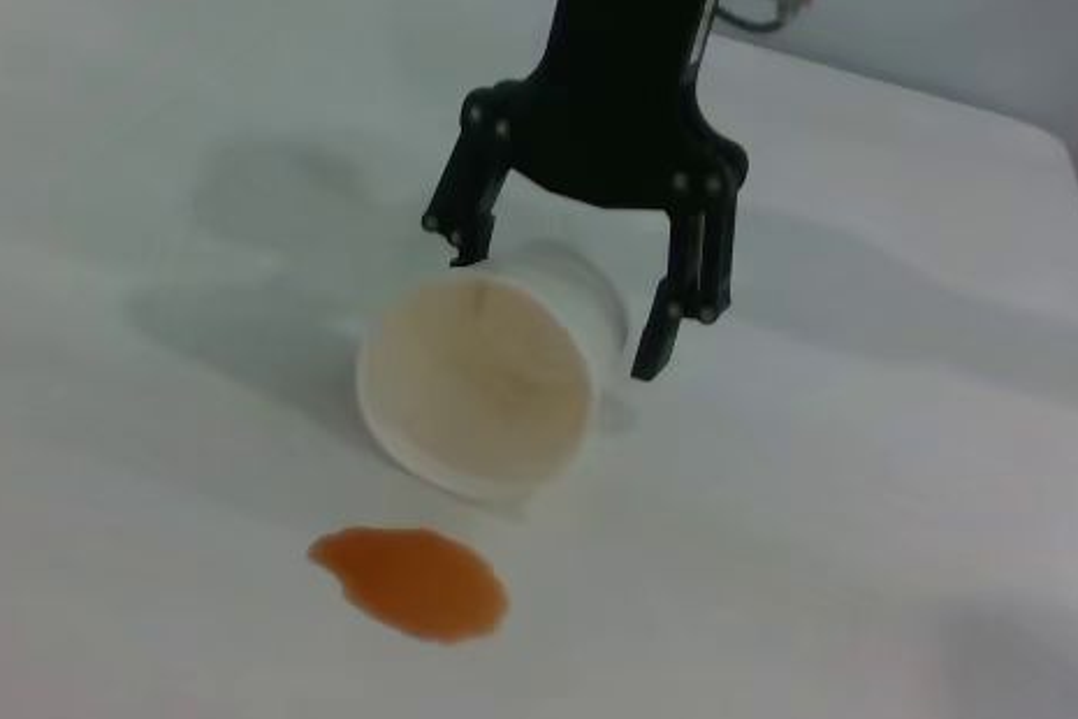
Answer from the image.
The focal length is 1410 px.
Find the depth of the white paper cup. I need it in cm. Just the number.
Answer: 44.8
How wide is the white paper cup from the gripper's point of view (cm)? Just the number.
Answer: 8.7
